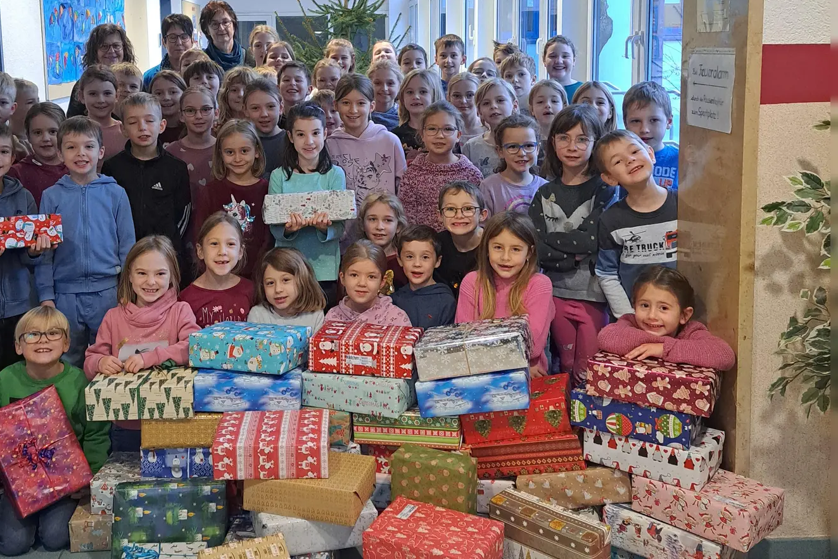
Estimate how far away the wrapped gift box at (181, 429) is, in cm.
330.3
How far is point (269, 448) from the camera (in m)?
3.02
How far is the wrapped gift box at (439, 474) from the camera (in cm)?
314.8
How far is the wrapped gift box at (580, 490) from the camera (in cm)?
320.5
